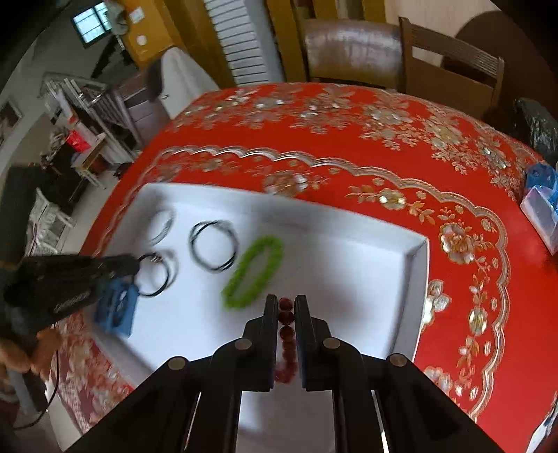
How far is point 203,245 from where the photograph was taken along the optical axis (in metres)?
0.217

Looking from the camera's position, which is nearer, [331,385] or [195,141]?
[331,385]

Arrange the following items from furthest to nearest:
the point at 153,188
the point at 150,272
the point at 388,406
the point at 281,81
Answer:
the point at 281,81
the point at 153,188
the point at 150,272
the point at 388,406

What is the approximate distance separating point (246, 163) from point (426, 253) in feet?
0.758

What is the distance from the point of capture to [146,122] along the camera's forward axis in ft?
2.304

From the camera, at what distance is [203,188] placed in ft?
0.697

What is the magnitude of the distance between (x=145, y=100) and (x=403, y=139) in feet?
3.134

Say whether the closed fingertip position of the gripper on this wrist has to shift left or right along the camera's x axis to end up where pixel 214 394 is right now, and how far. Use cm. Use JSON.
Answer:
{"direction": "left", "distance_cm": 2.0}

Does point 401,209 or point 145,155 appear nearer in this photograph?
point 401,209

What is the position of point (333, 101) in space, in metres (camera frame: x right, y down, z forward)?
(0.090, -0.254, 0.304)

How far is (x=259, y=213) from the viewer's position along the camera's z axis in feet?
0.696

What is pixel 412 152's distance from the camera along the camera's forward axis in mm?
224

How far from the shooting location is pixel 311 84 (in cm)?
35.0

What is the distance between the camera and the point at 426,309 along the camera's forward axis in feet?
0.487

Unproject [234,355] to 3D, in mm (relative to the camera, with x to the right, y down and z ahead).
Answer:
(-16, 37, 66)

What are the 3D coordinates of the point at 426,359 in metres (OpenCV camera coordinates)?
(0.121, 0.094, 0.130)

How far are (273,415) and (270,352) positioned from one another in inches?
4.66

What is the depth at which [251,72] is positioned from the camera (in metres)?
0.748

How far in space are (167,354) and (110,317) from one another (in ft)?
0.284

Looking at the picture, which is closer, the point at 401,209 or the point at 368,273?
the point at 368,273

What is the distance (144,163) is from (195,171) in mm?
171

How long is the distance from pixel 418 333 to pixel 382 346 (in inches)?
1.49

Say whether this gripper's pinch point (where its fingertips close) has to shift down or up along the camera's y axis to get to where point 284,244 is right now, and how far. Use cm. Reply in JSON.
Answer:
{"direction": "up", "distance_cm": 3.9}

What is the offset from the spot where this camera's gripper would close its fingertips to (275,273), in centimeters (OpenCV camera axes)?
(-0.6, -1.4, 5.9)

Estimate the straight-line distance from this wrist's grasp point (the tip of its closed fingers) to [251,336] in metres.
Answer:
0.050

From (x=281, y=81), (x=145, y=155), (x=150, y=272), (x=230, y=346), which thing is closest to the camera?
(x=230, y=346)

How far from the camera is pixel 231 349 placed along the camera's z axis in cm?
6.9
